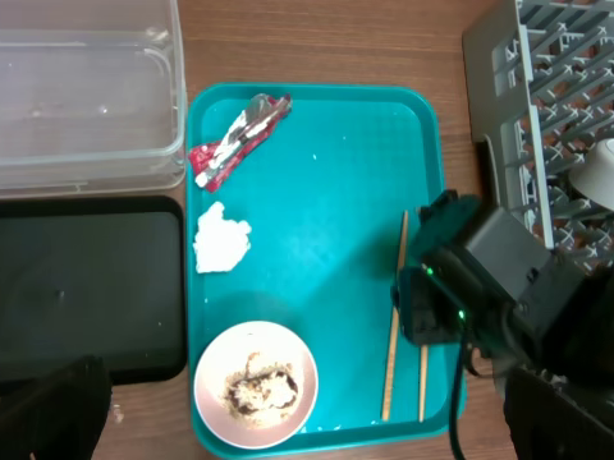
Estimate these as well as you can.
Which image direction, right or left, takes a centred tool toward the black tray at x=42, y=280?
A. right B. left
B
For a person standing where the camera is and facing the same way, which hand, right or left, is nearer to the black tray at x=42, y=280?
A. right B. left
B
